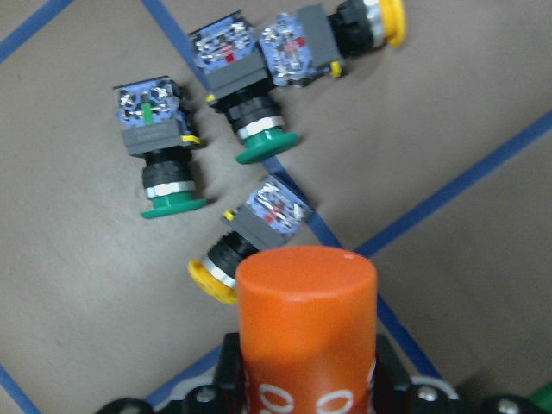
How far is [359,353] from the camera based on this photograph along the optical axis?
0.13m

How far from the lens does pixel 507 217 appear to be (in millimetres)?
253

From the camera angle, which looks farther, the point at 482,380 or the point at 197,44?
the point at 482,380

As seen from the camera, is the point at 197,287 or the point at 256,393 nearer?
the point at 256,393

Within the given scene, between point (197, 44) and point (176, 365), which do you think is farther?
point (176, 365)

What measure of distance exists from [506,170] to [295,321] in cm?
19.8

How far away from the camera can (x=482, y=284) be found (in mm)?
257

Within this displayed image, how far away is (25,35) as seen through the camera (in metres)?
0.25

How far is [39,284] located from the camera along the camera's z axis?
265 mm

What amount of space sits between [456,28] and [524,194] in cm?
11.1

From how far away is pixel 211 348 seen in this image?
26.8 cm

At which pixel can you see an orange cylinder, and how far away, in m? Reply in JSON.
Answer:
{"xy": [307, 328], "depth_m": 0.119}

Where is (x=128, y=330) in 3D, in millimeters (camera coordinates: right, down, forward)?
(-101, 83, 267)

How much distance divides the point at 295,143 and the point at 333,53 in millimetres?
59

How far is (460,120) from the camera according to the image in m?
0.25

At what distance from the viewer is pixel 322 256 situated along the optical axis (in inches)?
5.88

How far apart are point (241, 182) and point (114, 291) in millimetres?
112

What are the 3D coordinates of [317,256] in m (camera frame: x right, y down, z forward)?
(0.014, 0.019, 0.150)
